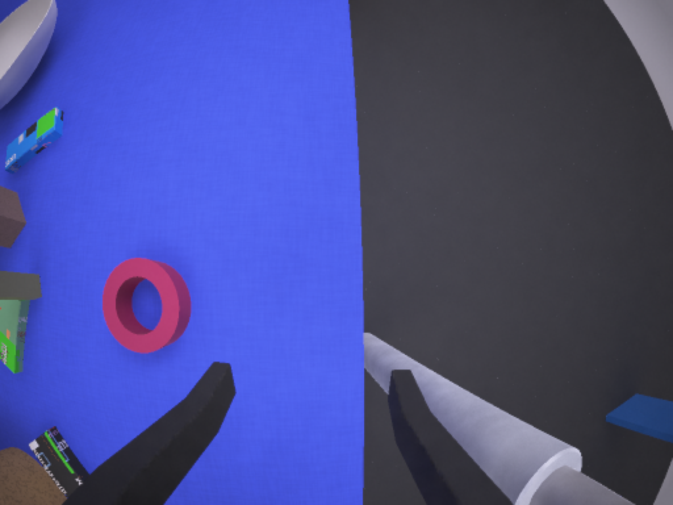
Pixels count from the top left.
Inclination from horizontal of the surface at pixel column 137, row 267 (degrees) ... 0
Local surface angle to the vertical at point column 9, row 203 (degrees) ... 0
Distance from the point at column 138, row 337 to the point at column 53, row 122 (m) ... 0.188
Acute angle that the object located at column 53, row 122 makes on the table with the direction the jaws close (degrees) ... 23
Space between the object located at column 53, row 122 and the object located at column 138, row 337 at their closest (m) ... 0.140
